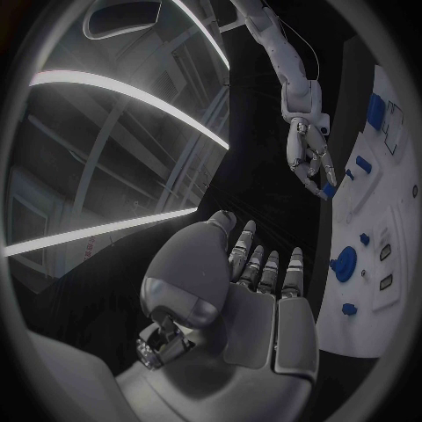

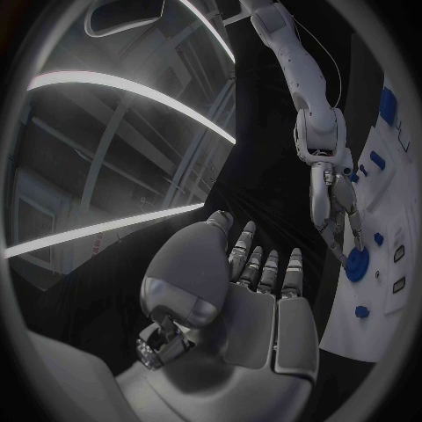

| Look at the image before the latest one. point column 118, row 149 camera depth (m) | 1.6 |
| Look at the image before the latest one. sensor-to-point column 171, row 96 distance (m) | 2.0 |
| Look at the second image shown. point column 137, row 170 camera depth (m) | 2.0 |
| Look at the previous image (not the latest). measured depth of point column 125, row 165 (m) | 1.8 |
